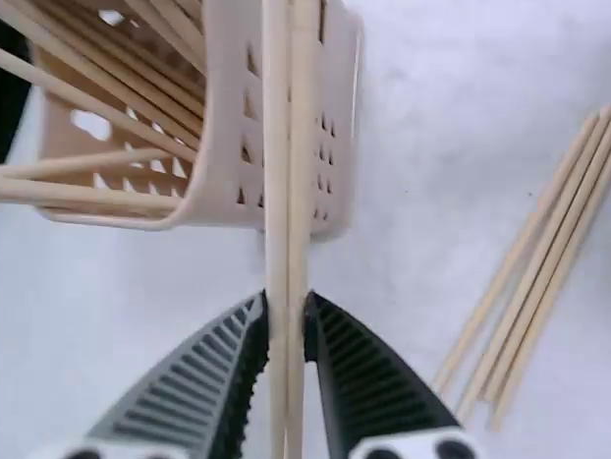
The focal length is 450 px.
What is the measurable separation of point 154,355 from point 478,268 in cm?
22.5

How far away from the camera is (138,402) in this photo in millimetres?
90

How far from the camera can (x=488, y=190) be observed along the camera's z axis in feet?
0.796

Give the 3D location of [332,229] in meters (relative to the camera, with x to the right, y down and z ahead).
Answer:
(0.016, 0.000, 0.270)

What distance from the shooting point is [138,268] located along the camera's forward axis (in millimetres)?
320

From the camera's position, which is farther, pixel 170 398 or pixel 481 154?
pixel 481 154

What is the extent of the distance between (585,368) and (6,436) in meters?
0.431

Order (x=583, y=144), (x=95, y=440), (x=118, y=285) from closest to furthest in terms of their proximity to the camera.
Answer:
(x=95, y=440), (x=583, y=144), (x=118, y=285)

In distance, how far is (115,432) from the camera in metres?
0.083

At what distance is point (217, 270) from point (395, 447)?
0.233 metres

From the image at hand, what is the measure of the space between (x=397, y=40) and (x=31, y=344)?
1.162 feet

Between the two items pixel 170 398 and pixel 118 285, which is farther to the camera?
pixel 118 285

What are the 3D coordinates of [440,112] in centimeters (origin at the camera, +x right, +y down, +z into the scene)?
(7.5, -6.5, 25.0)

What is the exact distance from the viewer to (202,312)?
11.92 inches

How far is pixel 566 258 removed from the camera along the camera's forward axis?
231mm

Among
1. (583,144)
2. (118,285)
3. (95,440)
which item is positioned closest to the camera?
(95,440)

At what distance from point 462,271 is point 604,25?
14.3 cm

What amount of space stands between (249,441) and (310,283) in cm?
11.3

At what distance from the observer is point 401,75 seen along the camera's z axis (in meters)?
0.256

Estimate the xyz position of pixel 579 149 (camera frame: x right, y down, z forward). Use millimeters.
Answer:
(139, -40, 231)

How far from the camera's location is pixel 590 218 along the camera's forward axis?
22.8 centimetres

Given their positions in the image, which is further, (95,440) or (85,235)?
(85,235)

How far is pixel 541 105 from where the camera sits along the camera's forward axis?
235 mm
